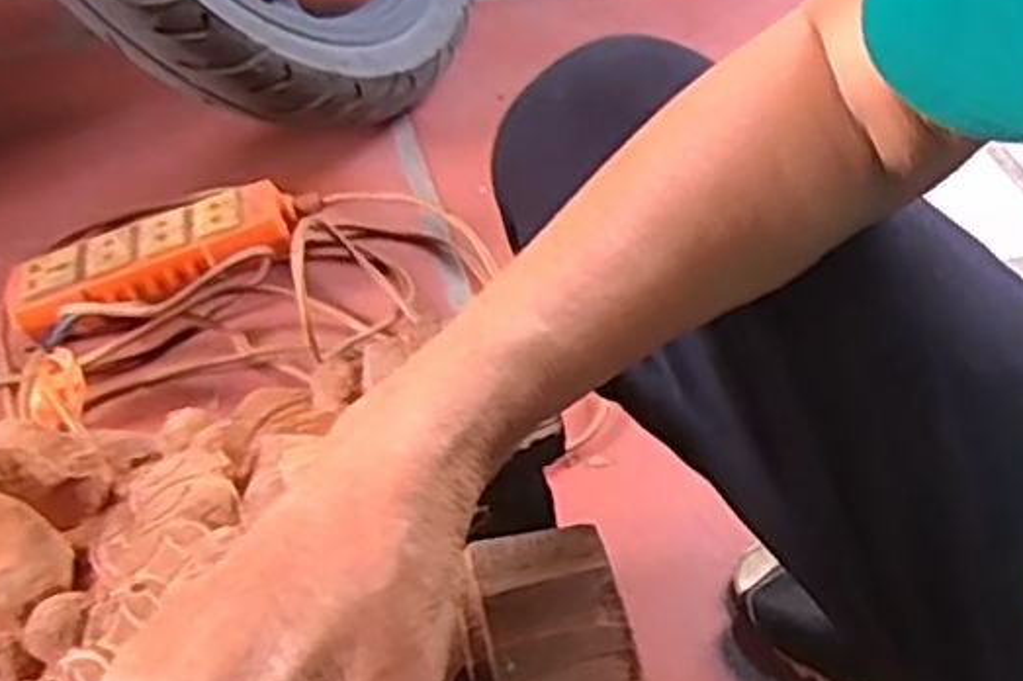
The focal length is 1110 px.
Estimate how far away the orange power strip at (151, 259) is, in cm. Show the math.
Edges: (6, 313), (295, 205)
Real span: about 21.6 cm
Span in pixels = sqrt((295 - 6)^2 + (313 - 205)^2) = 309 px
Depth = focal length * real span / span in pixels = 1110 * 21.6 / 309 = 77.6 cm
